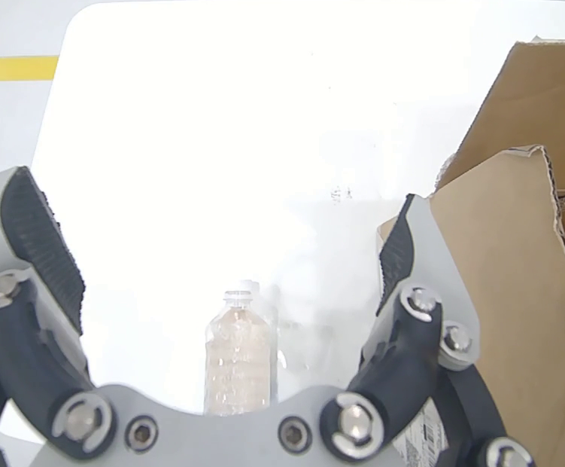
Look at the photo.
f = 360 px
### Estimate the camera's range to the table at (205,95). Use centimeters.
It's roughly 44.8 centimeters from the lens.

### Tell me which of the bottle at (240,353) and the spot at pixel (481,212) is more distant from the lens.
That's the bottle at (240,353).

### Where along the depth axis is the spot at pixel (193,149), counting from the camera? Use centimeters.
The camera is 43.8 centimeters from the spot at pixel (193,149).

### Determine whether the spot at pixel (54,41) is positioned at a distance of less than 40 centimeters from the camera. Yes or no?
No.

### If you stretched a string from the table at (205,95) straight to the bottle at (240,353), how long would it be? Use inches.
Looks like 12.4 inches.

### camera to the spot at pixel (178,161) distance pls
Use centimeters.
Its depth is about 43.6 centimeters.

